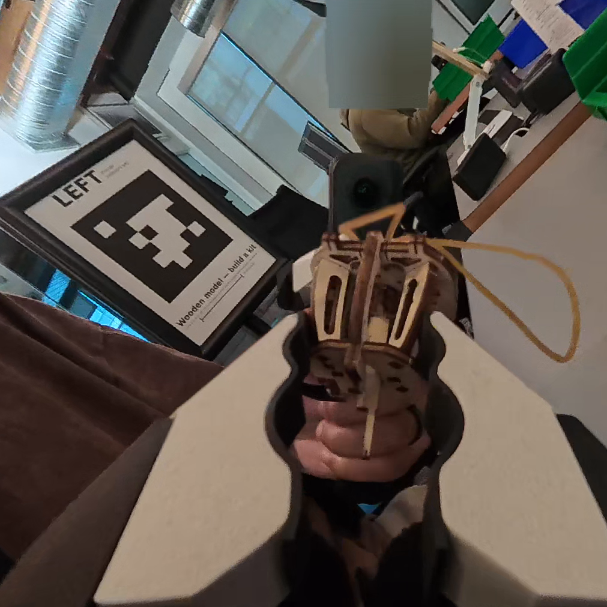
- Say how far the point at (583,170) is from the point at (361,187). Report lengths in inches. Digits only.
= 15.1
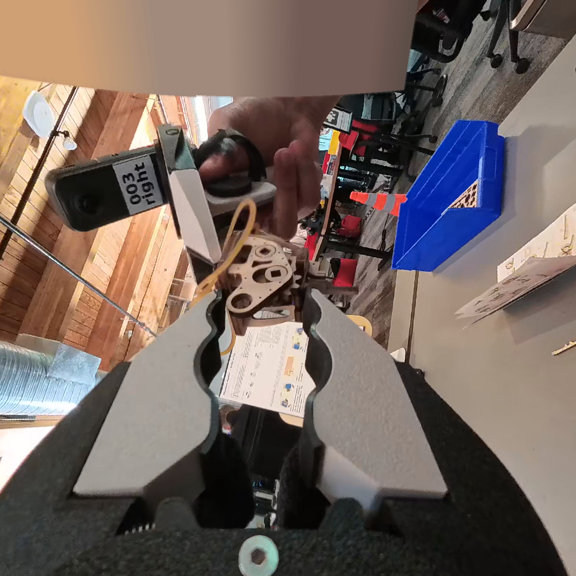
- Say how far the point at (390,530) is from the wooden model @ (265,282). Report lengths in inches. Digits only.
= 3.7
